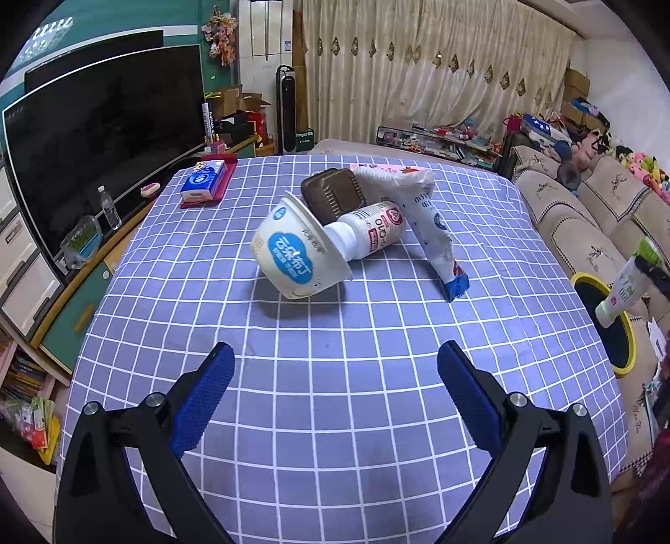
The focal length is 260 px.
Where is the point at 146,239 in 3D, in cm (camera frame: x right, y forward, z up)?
(-26.0, 28.9, 5.2)

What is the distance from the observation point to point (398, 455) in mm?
140

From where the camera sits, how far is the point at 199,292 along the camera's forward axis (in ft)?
0.76

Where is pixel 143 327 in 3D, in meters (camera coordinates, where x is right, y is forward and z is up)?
(-0.182, 0.196, -0.049)

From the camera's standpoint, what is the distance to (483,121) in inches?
80.17

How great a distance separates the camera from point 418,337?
206mm

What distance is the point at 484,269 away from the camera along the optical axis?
266mm

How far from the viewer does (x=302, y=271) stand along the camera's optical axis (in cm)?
18.7

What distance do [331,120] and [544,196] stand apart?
2.19m

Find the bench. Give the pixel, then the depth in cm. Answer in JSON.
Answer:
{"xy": [335, 376], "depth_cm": 18.2}

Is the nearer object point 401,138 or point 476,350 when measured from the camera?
point 476,350

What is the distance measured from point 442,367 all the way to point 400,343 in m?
0.10

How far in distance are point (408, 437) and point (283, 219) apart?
0.18 m

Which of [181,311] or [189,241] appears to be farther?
[189,241]

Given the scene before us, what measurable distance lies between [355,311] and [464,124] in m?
2.85

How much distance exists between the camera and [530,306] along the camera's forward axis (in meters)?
0.23

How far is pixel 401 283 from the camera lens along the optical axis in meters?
0.25

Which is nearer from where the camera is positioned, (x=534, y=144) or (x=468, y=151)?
(x=534, y=144)
